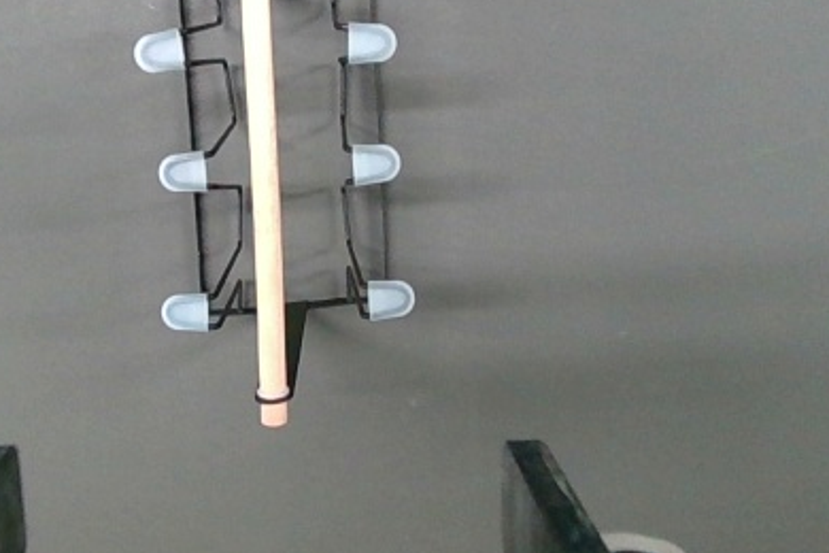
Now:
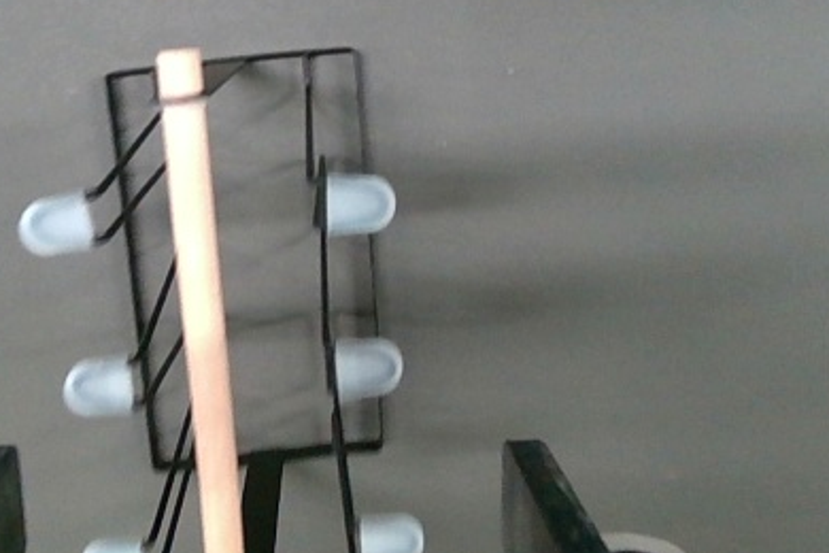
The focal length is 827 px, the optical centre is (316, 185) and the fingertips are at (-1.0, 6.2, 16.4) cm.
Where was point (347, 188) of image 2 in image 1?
[362, 31]
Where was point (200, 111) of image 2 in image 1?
out of view
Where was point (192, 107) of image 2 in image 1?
out of view
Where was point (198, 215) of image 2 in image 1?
[264, 44]
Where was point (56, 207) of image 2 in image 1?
[162, 40]
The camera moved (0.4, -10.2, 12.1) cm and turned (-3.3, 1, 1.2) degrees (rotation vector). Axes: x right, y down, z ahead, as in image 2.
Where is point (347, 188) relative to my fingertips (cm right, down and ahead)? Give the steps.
Same point in image 1: (362, 31)
Lens distortion: small
Corrected for the turn = (362, 31) rotated by (3.3, -1, -1.2) degrees = (344, -20)
Disparity in y = -20 - 188 = -208 px
Pixels from centre = -20 - 185 = -205 px
Depth = (focal length · move down - pixels from centre · move ahead) / disparity = (827 · (-10.2) - (-205) · 12.1) / (-208) = (-8435.4 - (-2480.5)) / (-208) = -5954.9 / (-208) = 28.6 cm
Right of the camera = (x - centre x) · depth / focal length = (347 - 316) · 28.6 / 827 = 1.1 cm
Down from the camera = (y - centre y) · depth / focal length = (188 - 185) · 28.6 / 827 = 0.1 cm
From the fingertips = (right, down, depth) - fingertips = (1.1, 0.1, 28.6) - (-1.0, 6.2, 16.4) = (2.1, -6.1, 12.2) cm
Is that point where the fingertips would close? no
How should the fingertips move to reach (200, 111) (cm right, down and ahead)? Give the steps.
Same point in image 1: out of view, so can't triangulate
Depth ≈ 25.8 cm
Right of the camera = (x - centre x) · depth / focal length = (200 - 316) · 25.8 / 827 = -3.6 cm
Down from the camera = (y - centre y) · depth / focal length = (111 - 185) · 25.8 / 827 = -2.3 cm
From the fingertips = (right, down, depth) - fingertips = (-3.6, -2.3, 25.8) - (-1.0, 6.2, 16.4) = (-2.6, -8.5, 9.4) cm
Is that point where the fingertips would close? no
